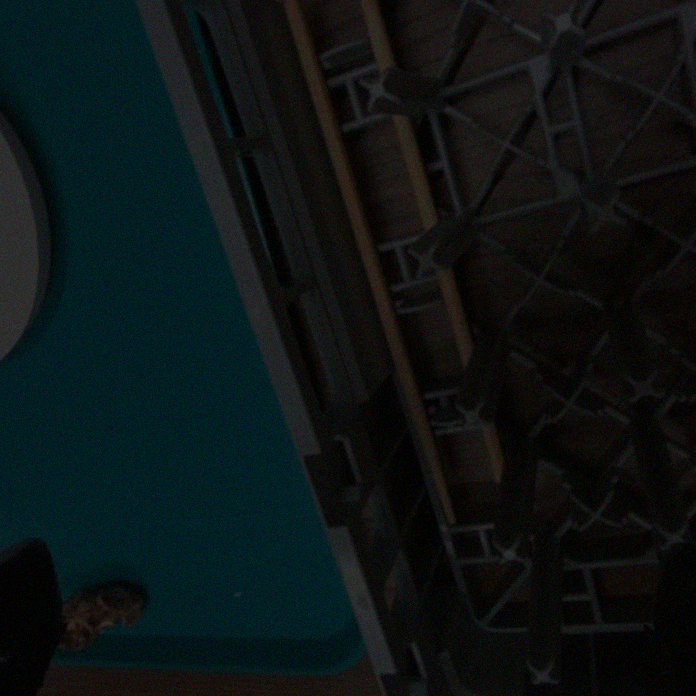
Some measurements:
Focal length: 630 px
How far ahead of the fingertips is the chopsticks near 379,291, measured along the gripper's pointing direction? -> About 189 mm, forward only.
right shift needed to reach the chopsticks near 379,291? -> yes
